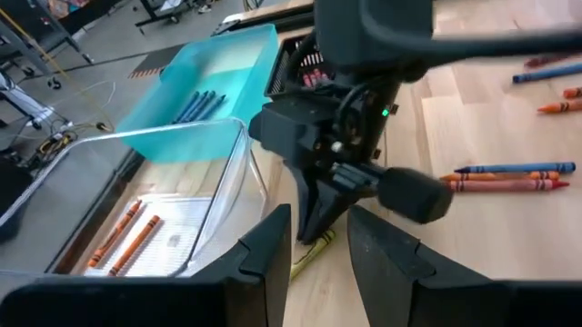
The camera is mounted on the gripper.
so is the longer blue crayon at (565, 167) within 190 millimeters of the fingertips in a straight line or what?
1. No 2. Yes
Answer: 1
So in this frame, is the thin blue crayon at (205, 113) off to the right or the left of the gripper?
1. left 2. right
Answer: 1
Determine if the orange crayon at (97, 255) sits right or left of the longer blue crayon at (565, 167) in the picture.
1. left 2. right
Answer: 1
